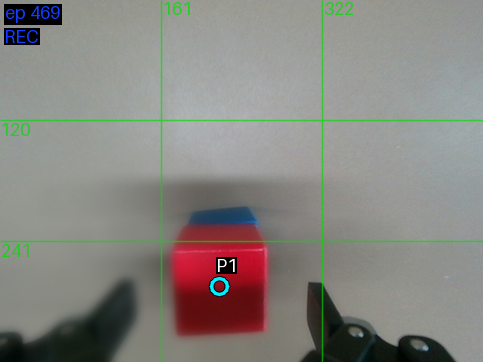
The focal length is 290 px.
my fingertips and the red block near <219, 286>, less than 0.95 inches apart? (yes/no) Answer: yes
